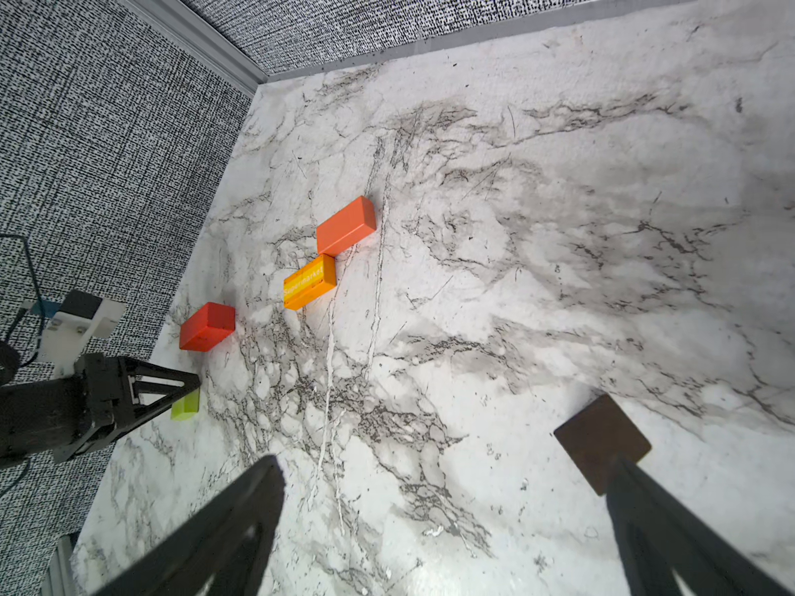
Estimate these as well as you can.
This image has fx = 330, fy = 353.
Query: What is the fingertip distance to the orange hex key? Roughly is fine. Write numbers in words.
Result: not in this picture
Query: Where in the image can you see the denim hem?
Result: denim hem not found
